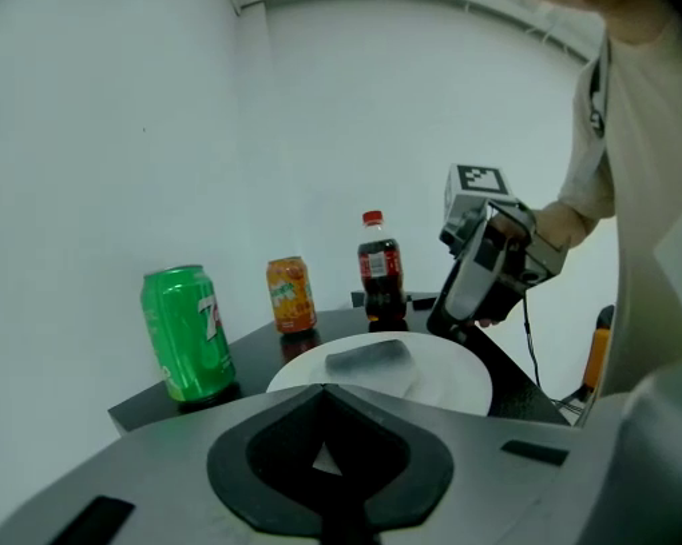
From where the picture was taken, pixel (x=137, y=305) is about 19.0cm away.
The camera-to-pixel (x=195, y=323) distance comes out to 13.1cm.
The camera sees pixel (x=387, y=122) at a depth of 70.7cm.
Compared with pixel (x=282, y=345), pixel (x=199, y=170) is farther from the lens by 11.1cm.
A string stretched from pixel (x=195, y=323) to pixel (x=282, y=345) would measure 14.7cm.
